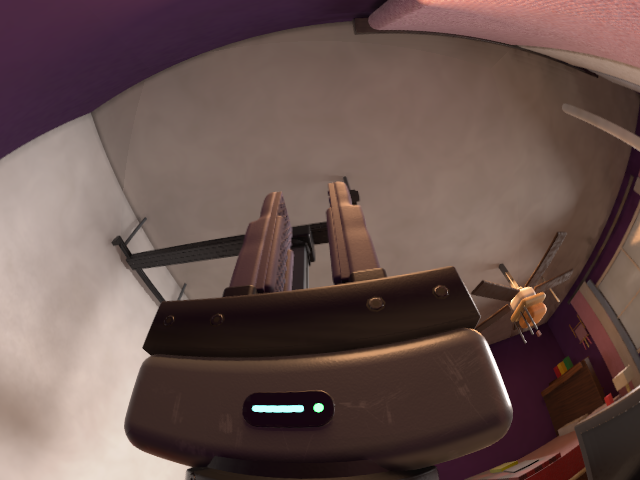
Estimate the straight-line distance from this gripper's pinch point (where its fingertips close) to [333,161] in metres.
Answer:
1.672

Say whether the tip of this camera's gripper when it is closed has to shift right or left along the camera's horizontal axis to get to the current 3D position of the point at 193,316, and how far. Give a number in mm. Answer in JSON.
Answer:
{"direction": "left", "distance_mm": 31}

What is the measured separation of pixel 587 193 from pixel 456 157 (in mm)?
2307

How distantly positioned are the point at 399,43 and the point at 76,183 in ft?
7.967

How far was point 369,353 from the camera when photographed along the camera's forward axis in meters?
0.051

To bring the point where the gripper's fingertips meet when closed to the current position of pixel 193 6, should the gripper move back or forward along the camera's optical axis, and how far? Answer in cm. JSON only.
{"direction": "forward", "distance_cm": 30.0}

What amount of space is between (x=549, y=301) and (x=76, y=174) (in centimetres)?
659.4

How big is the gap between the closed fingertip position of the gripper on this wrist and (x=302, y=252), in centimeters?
121.9

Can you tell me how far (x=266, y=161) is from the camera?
1710mm

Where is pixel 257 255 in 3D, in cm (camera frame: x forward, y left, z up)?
(9.9, 2.5, -0.6)

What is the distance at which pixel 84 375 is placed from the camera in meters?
1.001

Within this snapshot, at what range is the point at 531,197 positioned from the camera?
1923mm

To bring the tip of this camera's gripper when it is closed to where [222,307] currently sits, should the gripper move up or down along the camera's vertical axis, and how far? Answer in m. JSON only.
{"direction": "down", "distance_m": 0.039}

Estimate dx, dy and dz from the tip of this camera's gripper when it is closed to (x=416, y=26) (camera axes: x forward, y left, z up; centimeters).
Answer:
(64.9, -44.4, 94.9)

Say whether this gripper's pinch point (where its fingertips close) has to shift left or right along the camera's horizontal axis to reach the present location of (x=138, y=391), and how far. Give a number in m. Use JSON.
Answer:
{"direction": "left", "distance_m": 0.041}

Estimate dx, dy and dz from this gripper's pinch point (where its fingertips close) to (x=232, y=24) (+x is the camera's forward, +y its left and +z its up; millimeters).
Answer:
(627, 377, 924)

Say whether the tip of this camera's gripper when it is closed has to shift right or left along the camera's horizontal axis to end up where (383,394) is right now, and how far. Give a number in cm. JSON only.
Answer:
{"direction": "right", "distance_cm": 1.9}

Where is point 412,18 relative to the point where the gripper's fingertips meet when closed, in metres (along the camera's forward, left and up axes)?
(0.493, -0.353, 0.809)

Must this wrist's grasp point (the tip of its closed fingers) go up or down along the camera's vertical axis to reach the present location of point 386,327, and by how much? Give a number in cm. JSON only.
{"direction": "down", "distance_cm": 4.0}

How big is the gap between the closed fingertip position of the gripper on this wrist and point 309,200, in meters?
1.792
